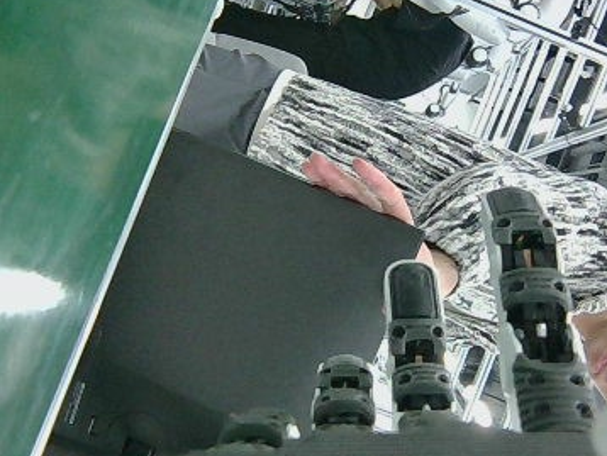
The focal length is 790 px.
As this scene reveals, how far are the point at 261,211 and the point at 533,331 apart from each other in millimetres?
468

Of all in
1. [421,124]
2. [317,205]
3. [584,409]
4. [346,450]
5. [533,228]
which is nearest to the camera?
[346,450]

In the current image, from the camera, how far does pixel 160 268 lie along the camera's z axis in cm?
69.0

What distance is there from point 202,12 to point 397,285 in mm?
110

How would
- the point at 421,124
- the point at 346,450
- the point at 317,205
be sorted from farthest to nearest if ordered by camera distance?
the point at 421,124 > the point at 317,205 > the point at 346,450

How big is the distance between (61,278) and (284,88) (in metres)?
0.95

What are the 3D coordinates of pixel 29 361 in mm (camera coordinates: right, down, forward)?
(-81, 40, 242)

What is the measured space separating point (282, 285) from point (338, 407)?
44.7 cm

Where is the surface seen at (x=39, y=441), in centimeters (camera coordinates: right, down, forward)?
(-9.2, 7.5, 28.3)

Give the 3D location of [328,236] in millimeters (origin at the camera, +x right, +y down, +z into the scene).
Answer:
(21, 7, 660)

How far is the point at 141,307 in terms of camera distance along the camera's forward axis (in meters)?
0.69

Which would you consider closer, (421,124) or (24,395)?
(24,395)

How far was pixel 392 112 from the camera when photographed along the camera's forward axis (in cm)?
113.7

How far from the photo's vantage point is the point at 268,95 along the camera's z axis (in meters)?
1.15

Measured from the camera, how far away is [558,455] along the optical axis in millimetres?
119

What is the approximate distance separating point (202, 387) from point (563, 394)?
528 mm

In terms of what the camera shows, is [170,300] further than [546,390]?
Yes

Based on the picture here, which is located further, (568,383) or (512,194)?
(512,194)

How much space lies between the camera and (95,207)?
0.24m

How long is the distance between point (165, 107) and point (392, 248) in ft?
1.34

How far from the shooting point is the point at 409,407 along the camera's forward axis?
0.766ft

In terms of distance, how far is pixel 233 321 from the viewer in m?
0.68

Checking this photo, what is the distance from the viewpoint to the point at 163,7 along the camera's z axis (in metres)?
0.23
